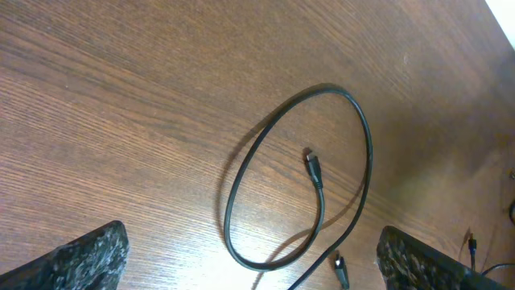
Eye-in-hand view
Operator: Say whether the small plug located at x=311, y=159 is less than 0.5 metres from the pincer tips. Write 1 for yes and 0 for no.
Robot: 1
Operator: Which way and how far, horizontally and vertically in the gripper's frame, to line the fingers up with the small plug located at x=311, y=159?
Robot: 0.061 metres right, 0.072 metres down
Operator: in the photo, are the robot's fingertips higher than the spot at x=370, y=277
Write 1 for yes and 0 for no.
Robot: 1
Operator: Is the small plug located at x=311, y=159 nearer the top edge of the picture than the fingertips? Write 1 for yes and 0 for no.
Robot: 1
